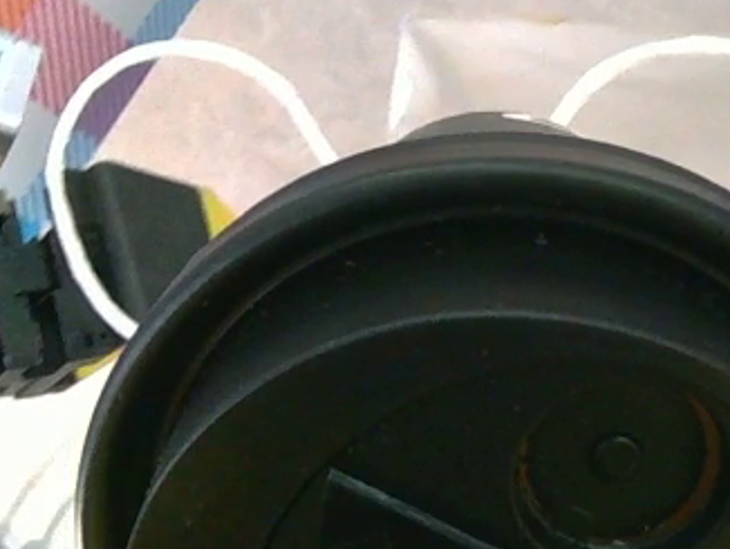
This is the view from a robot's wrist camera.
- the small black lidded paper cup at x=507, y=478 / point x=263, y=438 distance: 2 cm.
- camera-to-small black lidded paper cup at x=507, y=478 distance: 8 cm.
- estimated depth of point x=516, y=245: 8 cm.
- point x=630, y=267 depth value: 7 cm.
